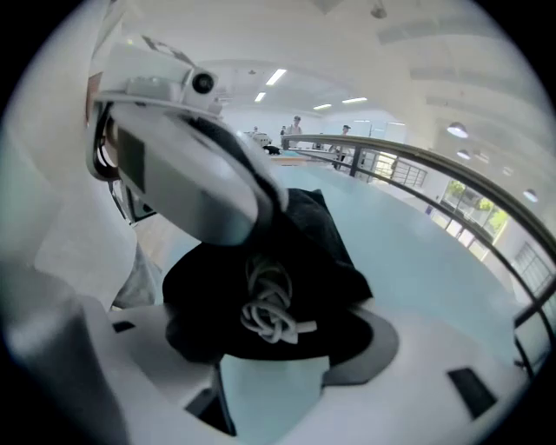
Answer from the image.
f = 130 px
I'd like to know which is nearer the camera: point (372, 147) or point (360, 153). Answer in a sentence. The closer one is point (372, 147).
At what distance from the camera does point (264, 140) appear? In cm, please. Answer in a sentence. The depth is 154.4 cm.
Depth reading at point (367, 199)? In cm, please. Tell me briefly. Maybe 45.4 cm.
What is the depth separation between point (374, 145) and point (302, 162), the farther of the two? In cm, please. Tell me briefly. 73.7 cm, approximately.
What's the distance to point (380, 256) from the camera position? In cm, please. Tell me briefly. 21.9 cm or so.
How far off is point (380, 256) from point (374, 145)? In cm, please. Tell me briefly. Straight line: 86.6 cm.
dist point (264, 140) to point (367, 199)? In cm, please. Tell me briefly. Approximately 158.2 cm.
